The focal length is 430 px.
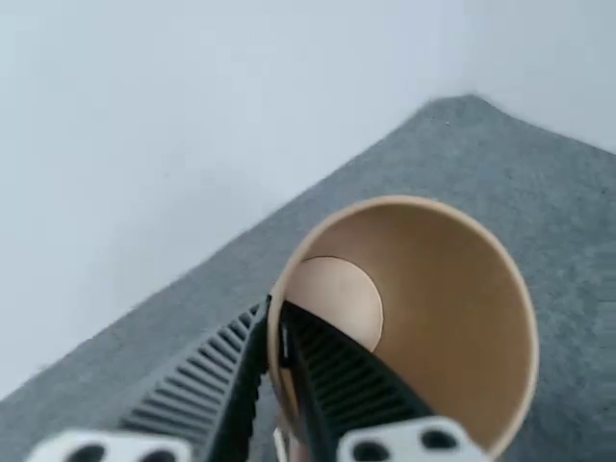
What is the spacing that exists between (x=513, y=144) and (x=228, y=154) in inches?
14.38

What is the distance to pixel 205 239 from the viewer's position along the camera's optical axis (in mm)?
478

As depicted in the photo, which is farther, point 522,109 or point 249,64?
point 522,109

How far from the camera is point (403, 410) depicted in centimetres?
8.5

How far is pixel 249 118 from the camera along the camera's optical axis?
441 mm

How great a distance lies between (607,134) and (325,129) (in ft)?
1.08

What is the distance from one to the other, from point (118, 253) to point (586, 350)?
0.42 metres

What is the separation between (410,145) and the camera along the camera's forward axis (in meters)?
0.59

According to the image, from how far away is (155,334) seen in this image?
0.43 m

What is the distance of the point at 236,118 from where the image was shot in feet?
1.41

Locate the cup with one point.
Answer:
[423,290]

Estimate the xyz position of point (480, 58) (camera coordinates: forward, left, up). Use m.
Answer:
(0.588, -0.234, 0.232)

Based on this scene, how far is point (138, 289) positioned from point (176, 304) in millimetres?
42

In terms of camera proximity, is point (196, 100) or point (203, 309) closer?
point (196, 100)

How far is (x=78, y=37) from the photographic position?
0.999ft

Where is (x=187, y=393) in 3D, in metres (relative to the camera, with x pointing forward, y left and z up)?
(0.088, 0.024, -0.033)

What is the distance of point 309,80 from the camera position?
471mm

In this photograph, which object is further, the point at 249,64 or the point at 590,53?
the point at 590,53
